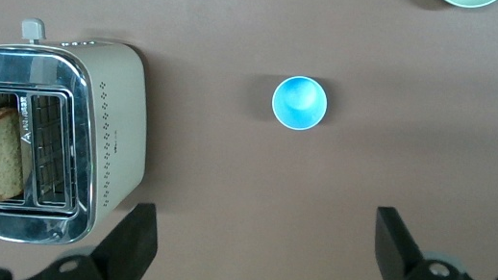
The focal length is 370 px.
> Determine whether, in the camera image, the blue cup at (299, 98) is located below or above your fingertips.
Above
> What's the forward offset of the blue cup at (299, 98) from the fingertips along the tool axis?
Approximately 17.3 inches
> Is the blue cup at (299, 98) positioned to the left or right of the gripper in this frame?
Right
